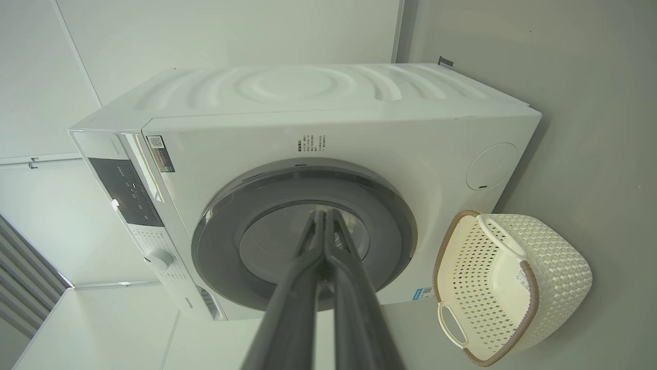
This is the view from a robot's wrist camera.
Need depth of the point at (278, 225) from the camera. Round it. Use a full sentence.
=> In camera coordinates, the point at (278, 225) has a depth of 53 cm.
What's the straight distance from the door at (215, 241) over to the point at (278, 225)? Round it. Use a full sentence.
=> The distance from the door at (215, 241) to the point at (278, 225) is 12 cm.
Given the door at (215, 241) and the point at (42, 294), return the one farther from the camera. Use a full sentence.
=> Between the point at (42, 294) and the door at (215, 241), the one that lies farther from the camera is the point at (42, 294).
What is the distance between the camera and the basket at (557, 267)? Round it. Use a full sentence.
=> The camera is separated from the basket at (557, 267) by 38 cm.
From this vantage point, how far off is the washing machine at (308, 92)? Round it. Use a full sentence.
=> Relative to the camera, the washing machine at (308, 92) sits at a depth of 49 cm.
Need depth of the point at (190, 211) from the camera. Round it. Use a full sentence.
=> The z-distance from the camera to the point at (190, 211) is 46 cm.
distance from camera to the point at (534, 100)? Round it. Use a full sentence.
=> From the lens, the point at (534, 100) is about 48 cm away.
